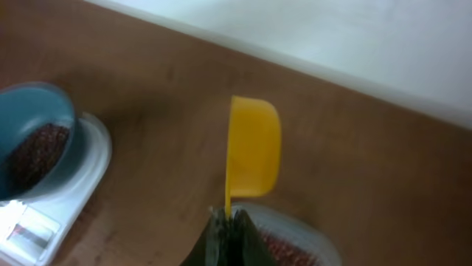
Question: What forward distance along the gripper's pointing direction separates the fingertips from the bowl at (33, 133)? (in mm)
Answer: 271 mm

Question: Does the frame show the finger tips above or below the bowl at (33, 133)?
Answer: below

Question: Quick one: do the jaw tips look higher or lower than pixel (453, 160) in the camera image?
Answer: lower

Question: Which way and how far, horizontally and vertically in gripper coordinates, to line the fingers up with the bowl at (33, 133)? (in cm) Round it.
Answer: left 32 cm, then down 9 cm

